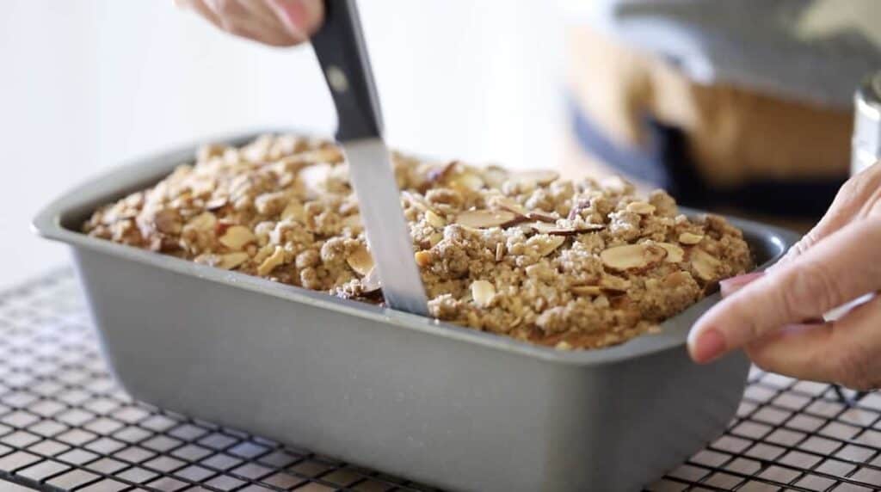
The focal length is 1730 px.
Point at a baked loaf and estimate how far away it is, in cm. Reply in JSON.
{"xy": [453, 230], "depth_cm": 51.2}
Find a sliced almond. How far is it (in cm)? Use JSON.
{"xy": [563, 230], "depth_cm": 51.2}
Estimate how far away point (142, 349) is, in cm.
55.9
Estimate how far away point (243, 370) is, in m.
0.530
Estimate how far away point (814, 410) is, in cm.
56.5
